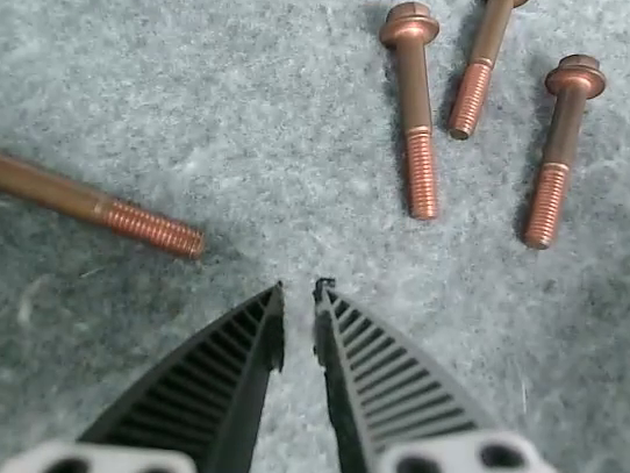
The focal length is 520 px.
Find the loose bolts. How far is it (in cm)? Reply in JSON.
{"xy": [414, 100], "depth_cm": 17.7}
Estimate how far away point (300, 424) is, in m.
0.148
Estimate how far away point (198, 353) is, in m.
0.103
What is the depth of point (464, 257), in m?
0.172
